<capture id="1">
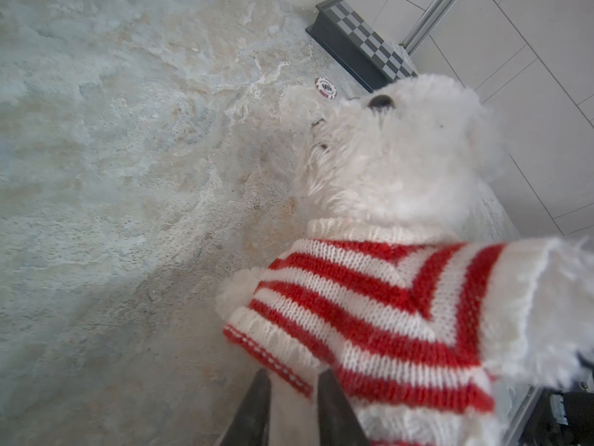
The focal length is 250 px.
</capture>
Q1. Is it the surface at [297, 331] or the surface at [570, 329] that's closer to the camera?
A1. Measured from the camera, the closer of the surface at [297, 331] and the surface at [570, 329] is the surface at [570, 329].

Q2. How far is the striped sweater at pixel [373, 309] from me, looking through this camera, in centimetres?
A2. The striped sweater at pixel [373, 309] has a depth from the camera of 9.4 cm.

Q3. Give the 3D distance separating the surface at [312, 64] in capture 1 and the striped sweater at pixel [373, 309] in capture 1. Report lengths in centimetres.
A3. Measured in 3D, the distance from the surface at [312, 64] in capture 1 to the striped sweater at pixel [373, 309] in capture 1 is 44.3 cm.

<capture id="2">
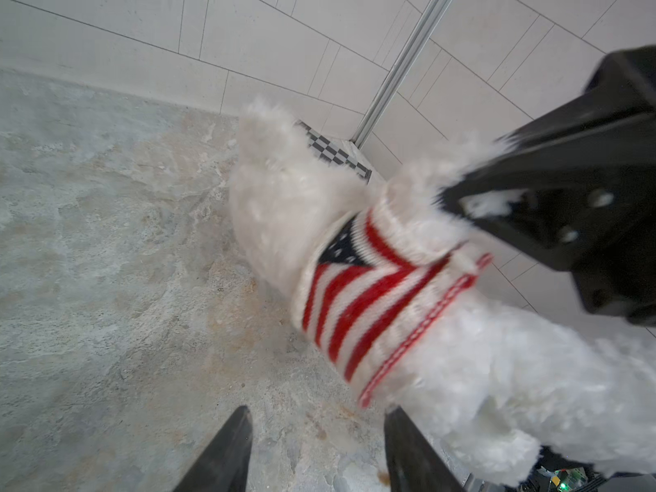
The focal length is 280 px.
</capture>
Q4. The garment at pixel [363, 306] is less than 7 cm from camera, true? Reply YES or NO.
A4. NO

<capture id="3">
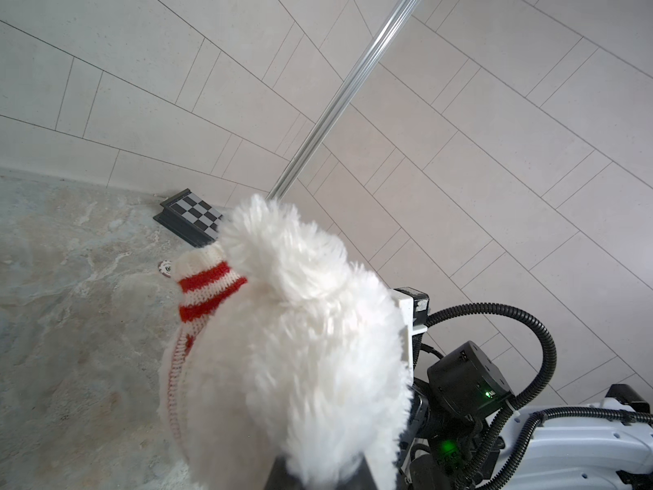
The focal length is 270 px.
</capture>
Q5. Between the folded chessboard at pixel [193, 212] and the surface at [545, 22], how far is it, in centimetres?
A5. The Euclidean distance from the surface at [545, 22] to the folded chessboard at pixel [193, 212] measures 86.5 cm.

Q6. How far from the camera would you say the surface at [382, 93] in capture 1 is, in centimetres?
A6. Along the camera's viewing axis, the surface at [382, 93] in capture 1 is 15.4 cm out.

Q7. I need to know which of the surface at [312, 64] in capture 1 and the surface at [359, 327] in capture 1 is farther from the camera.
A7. Of the surface at [312, 64] in capture 1 and the surface at [359, 327] in capture 1, the one sitting further away is the surface at [312, 64] in capture 1.

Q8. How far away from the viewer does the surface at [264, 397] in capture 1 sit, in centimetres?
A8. As far as I can tell, the surface at [264, 397] in capture 1 is 7.4 cm from the camera.

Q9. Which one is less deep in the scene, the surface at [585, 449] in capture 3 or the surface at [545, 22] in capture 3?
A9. From the camera's viewpoint, the closer of the surface at [585, 449] in capture 3 and the surface at [545, 22] in capture 3 is the surface at [585, 449] in capture 3.

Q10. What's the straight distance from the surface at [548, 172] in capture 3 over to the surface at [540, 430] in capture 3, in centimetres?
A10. The vector from the surface at [548, 172] in capture 3 to the surface at [540, 430] in capture 3 has a length of 52.5 cm.

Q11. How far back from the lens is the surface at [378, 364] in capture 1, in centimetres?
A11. The z-distance from the camera to the surface at [378, 364] in capture 1 is 8.6 cm.

